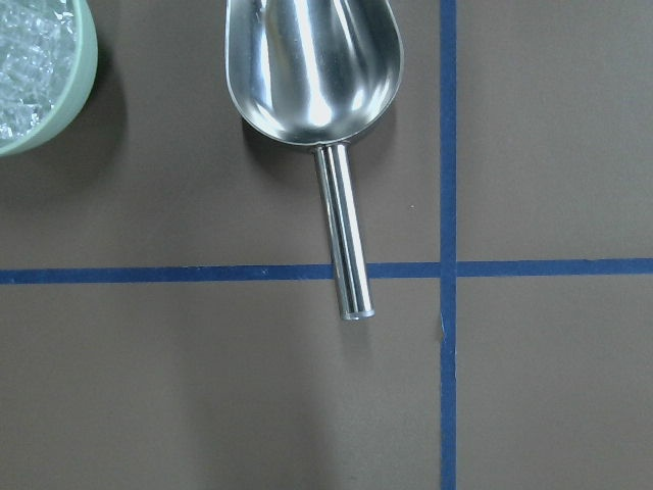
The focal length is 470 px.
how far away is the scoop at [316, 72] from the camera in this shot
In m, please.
0.267
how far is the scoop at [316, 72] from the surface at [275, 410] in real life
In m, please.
0.214
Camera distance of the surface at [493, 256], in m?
0.299
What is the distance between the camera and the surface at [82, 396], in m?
0.317
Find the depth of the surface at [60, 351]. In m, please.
0.315
